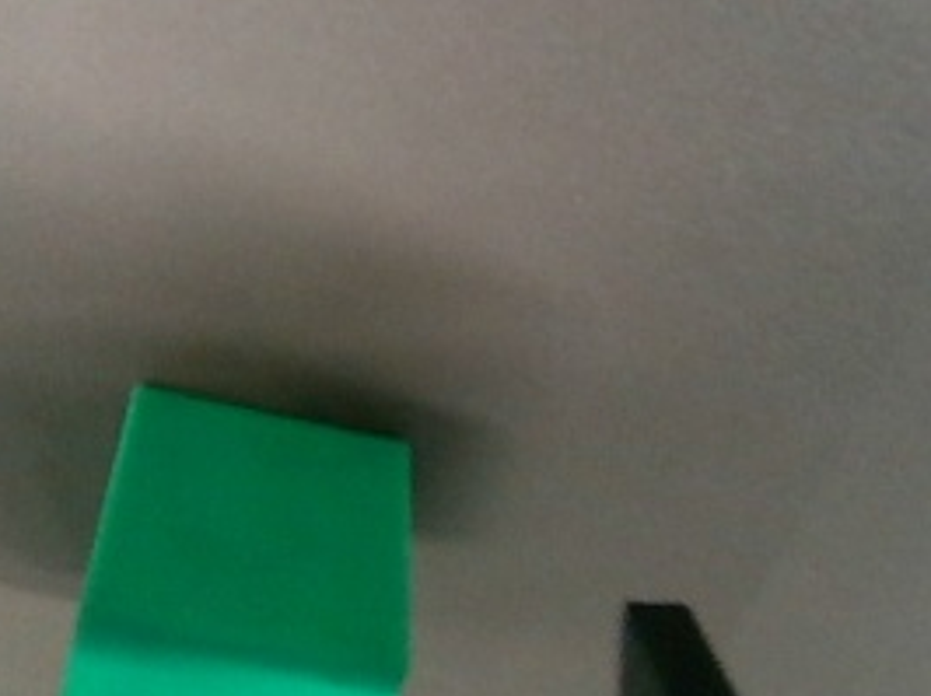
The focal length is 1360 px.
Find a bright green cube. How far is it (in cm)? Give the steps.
Position in the image: (239, 624)
Edge pixels: (84, 591), (409, 663)
Size in the image = √((409 - 84)² + (663 - 591)²) = 333 px
Physical size ≈ 3.3 cm
Distance from the camera = focal length · physical size / size in the image = 1360 · 3.3 / 333 = 13.5 cm
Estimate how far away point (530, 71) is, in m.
0.131
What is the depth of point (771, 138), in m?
0.134
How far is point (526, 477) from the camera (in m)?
0.159
